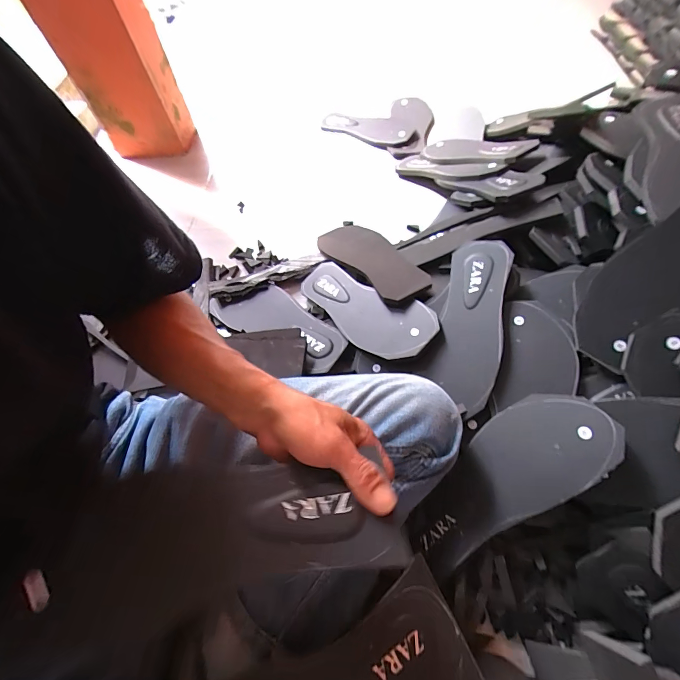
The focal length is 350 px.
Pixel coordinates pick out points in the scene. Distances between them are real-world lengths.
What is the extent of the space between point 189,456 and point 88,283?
7.27 inches

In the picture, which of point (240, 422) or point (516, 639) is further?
point (516, 639)

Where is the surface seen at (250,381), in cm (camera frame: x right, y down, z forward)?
(-7.1, 3.3, 28.2)

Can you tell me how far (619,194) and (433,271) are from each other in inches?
9.45

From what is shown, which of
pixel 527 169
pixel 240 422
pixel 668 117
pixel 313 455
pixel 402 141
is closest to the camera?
pixel 313 455

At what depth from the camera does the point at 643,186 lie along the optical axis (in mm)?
423

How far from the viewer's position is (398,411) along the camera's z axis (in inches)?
13.63

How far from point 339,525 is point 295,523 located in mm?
30

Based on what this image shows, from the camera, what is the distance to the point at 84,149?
0.226 meters

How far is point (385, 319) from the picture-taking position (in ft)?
1.673

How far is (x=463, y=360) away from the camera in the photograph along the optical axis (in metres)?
0.445

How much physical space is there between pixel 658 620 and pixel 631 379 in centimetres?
21.0

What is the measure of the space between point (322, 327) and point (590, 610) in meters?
0.435

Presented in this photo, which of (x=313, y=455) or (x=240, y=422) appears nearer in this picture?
(x=313, y=455)

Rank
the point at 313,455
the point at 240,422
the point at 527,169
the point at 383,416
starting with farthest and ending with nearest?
1. the point at 527,169
2. the point at 383,416
3. the point at 240,422
4. the point at 313,455

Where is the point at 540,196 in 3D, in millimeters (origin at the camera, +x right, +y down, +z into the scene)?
(315, -225, 556)

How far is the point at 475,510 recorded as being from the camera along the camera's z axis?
0.372 m

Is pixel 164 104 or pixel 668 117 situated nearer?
pixel 668 117

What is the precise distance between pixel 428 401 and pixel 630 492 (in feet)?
0.668

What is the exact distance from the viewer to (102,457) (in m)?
0.334

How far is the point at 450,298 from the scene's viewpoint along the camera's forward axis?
48.2cm

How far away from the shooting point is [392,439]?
13.21 inches

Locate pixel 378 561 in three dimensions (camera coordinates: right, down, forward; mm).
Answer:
(25, 144, 231)
